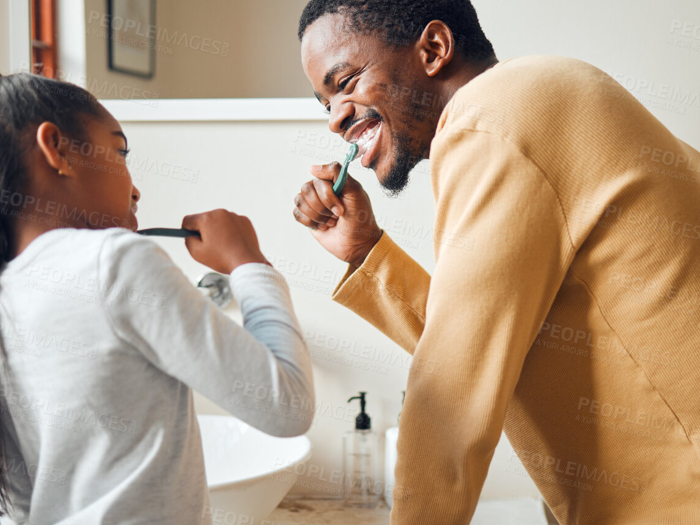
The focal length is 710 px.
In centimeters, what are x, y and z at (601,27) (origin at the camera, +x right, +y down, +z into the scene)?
(48, -44, 137)

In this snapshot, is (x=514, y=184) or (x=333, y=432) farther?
(x=333, y=432)

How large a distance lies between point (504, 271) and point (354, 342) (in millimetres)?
838

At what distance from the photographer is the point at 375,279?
99 cm

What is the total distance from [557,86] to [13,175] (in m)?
0.51

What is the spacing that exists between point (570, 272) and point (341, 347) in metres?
0.82

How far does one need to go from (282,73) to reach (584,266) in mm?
956

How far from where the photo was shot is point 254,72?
148 cm

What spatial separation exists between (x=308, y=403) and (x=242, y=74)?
1.01 metres

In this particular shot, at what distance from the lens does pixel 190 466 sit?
67cm

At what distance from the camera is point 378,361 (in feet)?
4.76

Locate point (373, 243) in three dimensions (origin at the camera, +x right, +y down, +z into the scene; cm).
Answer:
(4, -3, 110)

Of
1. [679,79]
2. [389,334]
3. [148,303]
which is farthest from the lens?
[679,79]

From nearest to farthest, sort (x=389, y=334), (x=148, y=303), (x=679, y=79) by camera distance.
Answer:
1. (x=148, y=303)
2. (x=389, y=334)
3. (x=679, y=79)

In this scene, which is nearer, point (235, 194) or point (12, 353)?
point (12, 353)

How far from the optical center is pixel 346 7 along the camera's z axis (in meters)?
0.96

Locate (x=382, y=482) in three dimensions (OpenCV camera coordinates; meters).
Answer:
(0.07, 0.44, 1.42)

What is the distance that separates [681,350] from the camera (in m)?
0.66

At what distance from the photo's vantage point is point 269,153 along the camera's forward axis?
4.81 ft

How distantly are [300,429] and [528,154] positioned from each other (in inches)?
12.8

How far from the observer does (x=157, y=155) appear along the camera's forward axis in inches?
59.0

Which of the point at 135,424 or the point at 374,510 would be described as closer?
the point at 135,424

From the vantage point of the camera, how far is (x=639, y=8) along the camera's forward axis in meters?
1.36
